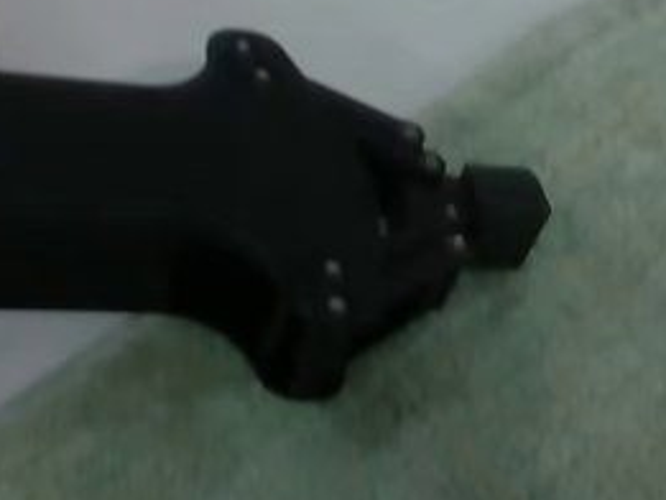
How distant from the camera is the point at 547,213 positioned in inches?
14.09

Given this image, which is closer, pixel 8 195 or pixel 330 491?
pixel 8 195

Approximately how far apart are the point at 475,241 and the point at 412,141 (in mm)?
27

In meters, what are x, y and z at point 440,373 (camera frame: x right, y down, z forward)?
(0.024, 0.028, 0.346)

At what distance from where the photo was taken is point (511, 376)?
344 millimetres

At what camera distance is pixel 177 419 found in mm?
347

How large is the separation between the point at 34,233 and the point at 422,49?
147 mm

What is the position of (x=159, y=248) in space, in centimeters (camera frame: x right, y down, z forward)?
(-3.4, 0.0, 30.9)

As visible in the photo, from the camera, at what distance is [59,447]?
346 mm

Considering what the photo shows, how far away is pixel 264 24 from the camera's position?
421 mm

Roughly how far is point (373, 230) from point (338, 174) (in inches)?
0.60

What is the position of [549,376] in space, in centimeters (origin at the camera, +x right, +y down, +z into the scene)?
(4.8, 2.8, 34.2)

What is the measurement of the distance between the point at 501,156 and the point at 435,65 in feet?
0.129

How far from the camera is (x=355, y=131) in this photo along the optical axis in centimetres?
34.4

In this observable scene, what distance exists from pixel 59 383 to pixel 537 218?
115 mm

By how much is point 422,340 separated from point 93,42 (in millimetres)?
135

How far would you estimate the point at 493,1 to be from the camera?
41.7 centimetres

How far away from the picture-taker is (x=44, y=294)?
310 mm

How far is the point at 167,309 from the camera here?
12.89 inches
